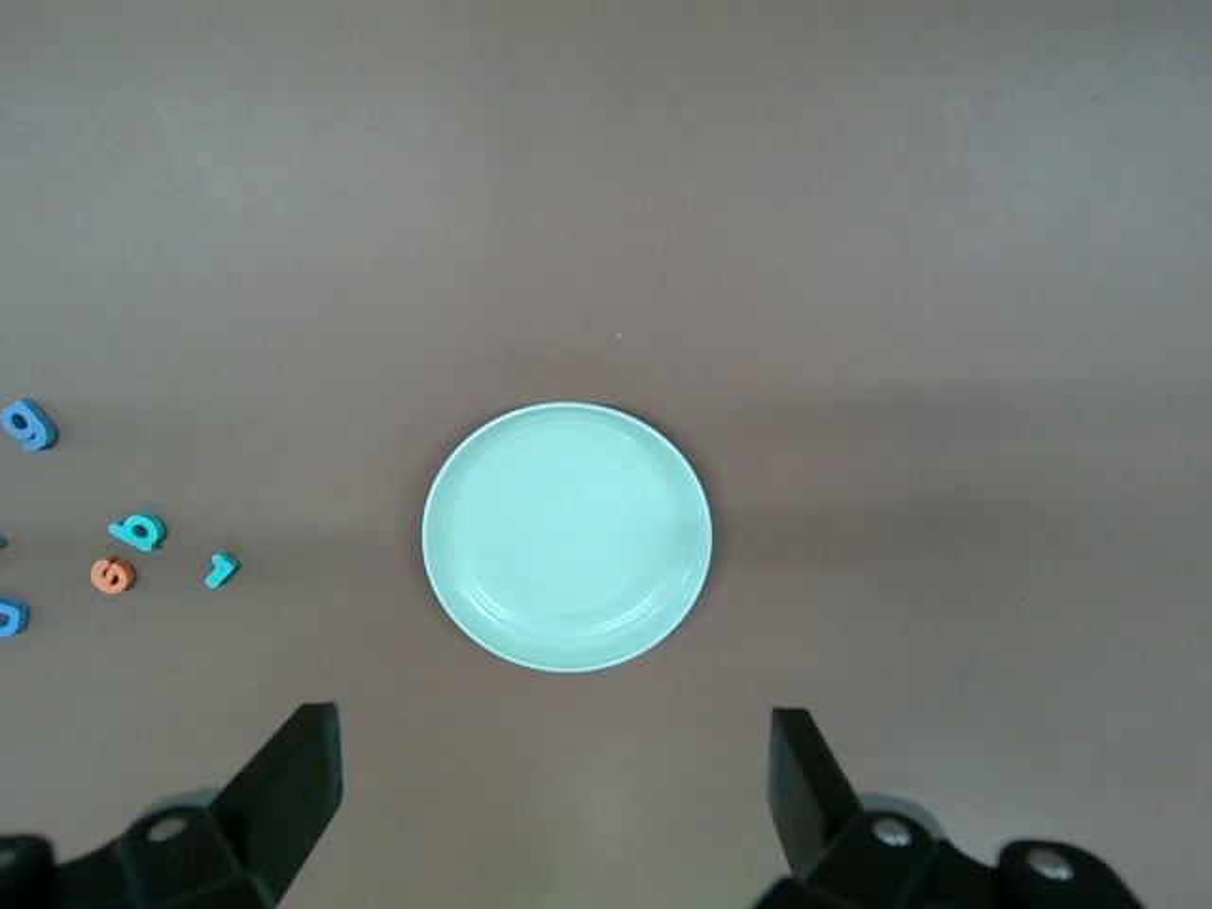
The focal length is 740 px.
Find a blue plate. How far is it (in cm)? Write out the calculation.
Location: (565, 534)
Edges: (423, 537), (711, 537)
Size in pixels = 711 - 423 = 288 px
Actual size ≈ 19.7 cm
Depth = focal length · actual size / size in pixels = 740 · 19.7 / 288 = 50.6 cm
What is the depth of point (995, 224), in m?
0.472
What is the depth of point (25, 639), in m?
0.545
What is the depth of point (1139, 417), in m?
0.506
